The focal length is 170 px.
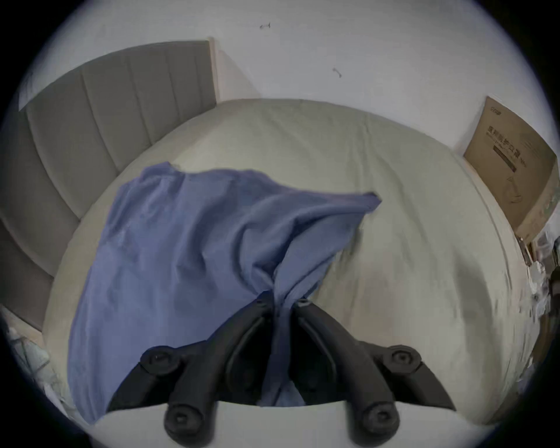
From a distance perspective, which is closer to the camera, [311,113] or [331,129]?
[331,129]

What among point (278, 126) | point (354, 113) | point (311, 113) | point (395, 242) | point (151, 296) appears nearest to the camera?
point (151, 296)

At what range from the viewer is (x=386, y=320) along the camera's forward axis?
122mm

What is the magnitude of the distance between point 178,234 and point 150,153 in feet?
1.16

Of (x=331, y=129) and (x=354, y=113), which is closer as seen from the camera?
(x=331, y=129)

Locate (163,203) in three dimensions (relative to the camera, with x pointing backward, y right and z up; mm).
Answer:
(-194, -163, 30)

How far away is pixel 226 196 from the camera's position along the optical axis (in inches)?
7.69

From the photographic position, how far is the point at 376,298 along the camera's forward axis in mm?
136

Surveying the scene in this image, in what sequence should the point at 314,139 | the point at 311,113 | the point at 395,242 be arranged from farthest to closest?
the point at 311,113 → the point at 314,139 → the point at 395,242

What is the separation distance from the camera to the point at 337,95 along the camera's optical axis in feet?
1.95

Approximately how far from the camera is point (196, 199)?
0.625ft

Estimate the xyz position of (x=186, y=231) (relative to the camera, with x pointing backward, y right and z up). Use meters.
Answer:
(-0.163, -0.102, -0.008)

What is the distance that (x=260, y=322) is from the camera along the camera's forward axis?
74 mm

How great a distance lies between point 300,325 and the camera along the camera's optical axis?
74mm

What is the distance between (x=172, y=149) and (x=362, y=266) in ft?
1.49

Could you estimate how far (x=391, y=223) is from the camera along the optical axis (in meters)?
0.19

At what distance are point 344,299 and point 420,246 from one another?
138mm

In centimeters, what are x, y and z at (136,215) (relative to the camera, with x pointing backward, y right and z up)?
(-18.1, -20.8, 1.4)

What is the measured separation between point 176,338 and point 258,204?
16.1 cm

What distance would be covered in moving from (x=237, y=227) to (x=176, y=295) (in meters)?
0.09

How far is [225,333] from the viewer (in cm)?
6.3

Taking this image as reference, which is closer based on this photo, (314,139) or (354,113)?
(314,139)

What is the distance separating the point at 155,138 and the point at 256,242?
1.702 ft
